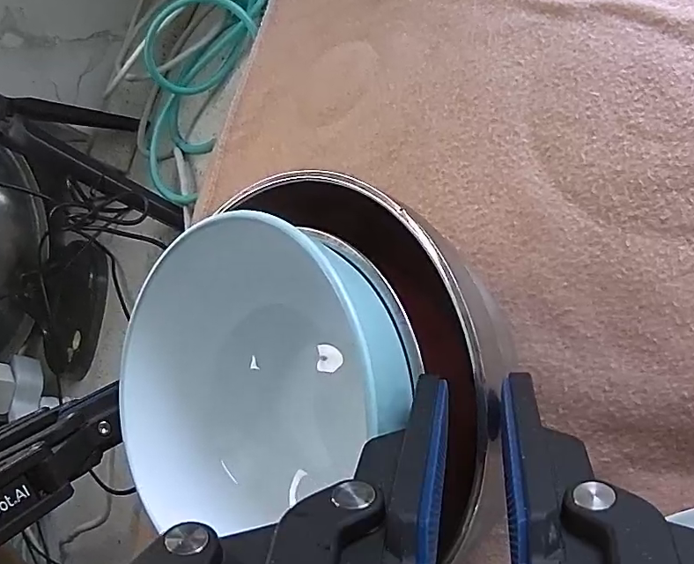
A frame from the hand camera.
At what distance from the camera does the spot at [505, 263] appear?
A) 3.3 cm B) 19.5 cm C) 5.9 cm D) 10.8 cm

B

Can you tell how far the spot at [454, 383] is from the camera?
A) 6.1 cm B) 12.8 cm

B

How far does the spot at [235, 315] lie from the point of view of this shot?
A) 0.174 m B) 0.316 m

A

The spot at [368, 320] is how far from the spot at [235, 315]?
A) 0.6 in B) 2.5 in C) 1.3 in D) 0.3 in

B

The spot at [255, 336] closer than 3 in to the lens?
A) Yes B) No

B

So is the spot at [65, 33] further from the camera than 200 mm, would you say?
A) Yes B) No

A

